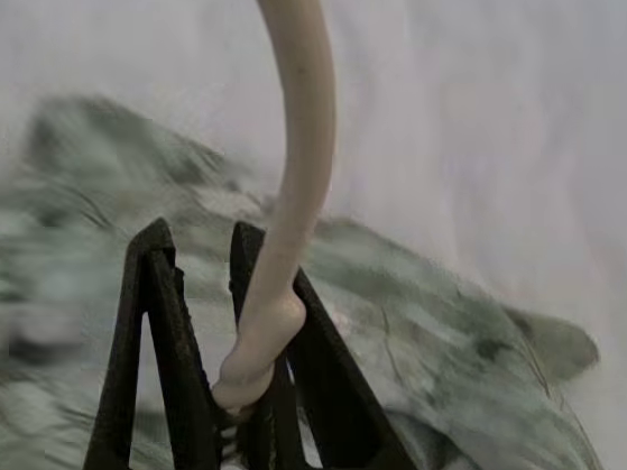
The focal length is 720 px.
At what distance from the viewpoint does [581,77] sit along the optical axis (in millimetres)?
466

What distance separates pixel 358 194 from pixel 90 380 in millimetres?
191

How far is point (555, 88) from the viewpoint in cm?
46.0

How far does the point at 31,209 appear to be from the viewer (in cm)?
32.7

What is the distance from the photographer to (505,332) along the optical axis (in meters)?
0.365

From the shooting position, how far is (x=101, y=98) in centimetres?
41.4

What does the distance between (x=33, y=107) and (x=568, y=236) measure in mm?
310

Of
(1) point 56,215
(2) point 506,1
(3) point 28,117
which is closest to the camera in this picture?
(1) point 56,215

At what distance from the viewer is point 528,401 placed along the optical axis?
350 millimetres

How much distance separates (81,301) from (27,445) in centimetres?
6.5

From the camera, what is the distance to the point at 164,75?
0.425 m

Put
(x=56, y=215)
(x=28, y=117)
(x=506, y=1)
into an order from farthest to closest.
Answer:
(x=506, y=1) > (x=28, y=117) > (x=56, y=215)

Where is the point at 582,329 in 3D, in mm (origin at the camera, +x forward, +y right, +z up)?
(385, 128, -47)

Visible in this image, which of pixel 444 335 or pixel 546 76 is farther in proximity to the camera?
pixel 546 76

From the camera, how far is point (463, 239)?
41.6 centimetres

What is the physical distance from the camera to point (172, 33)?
434 mm

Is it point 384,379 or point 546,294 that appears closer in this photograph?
point 384,379

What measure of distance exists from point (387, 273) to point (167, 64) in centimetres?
18.5

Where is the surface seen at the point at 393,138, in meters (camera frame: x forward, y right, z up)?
(0.431, 0.042, 0.054)

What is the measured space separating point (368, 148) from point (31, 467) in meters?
0.252

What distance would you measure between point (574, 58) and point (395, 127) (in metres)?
0.118

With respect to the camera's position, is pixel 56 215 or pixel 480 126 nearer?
pixel 56 215

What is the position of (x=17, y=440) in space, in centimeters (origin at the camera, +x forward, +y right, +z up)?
(27.5, -12.1, -8.4)
